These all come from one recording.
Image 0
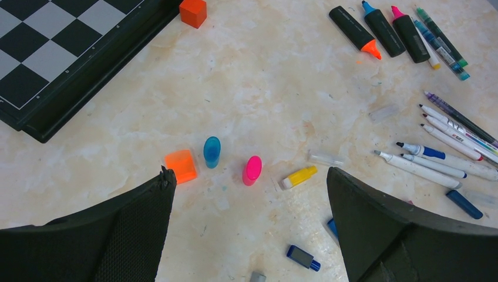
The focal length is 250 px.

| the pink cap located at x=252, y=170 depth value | 25.1 cm. |
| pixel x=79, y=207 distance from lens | 24.5 cm. |
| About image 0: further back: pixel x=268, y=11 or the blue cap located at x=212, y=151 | Pixel x=268, y=11. |
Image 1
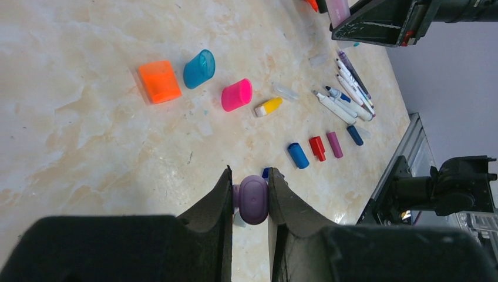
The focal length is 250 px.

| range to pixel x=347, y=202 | 38.8 cm. |
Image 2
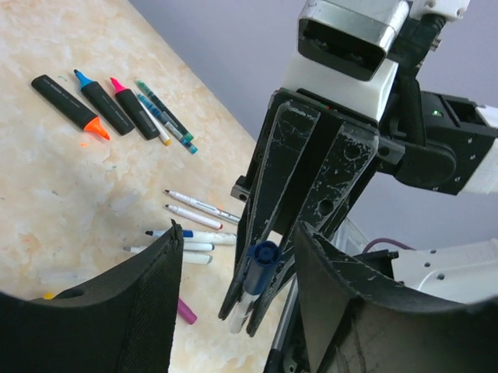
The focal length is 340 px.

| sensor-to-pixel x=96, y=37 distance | 48.7 cm. |
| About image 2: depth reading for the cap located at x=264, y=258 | 17.4 cm. |
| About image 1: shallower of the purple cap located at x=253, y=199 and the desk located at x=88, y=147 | The purple cap. |
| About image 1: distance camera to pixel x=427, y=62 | 62.5 cm. |
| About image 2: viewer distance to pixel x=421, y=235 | 71.4 cm. |
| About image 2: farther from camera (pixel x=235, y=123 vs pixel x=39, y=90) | Pixel x=235, y=123. |
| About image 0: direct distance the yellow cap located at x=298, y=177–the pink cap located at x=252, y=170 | 5.6 cm. |
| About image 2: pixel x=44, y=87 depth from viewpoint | 36.7 cm. |
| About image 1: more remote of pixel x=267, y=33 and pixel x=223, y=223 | Pixel x=267, y=33. |
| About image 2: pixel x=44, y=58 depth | 40.0 cm. |
